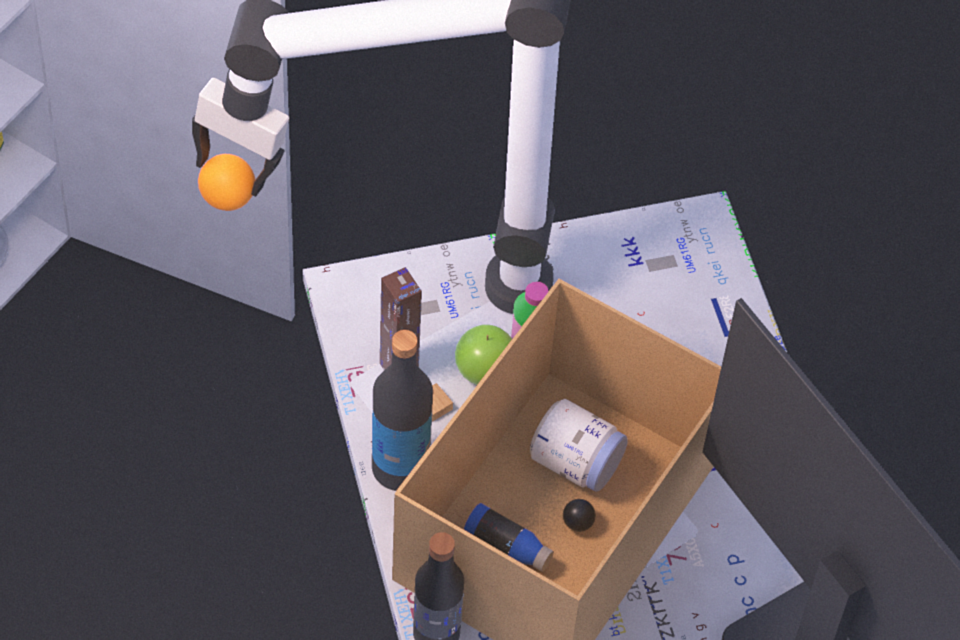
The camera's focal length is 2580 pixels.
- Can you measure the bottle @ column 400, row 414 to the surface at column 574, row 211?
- ~162 cm
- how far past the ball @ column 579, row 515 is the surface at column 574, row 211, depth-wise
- ~146 cm
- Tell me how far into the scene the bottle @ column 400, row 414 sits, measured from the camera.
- ~320 cm
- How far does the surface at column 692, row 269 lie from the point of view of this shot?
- ~358 cm
